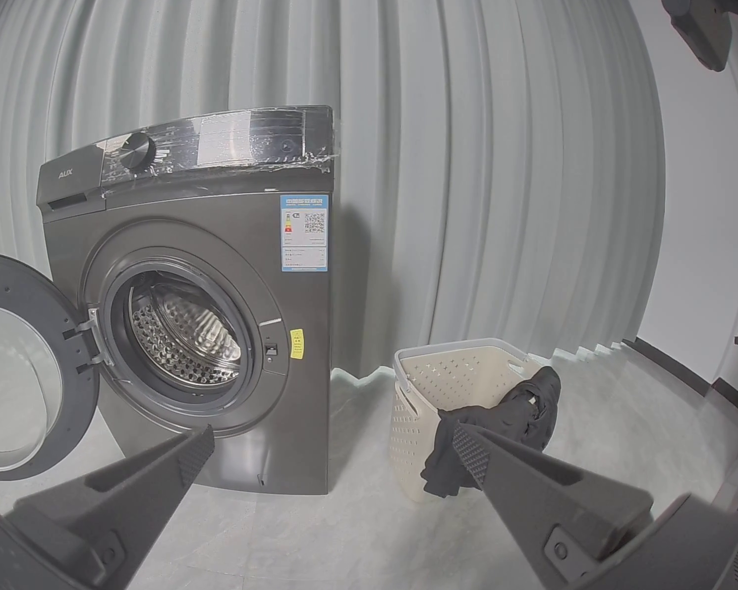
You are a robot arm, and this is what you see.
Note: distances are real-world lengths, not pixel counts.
pixel (272, 149)–pixel (337, 490) distance - 79.2cm
steel drum (x, y) - (184, 326)
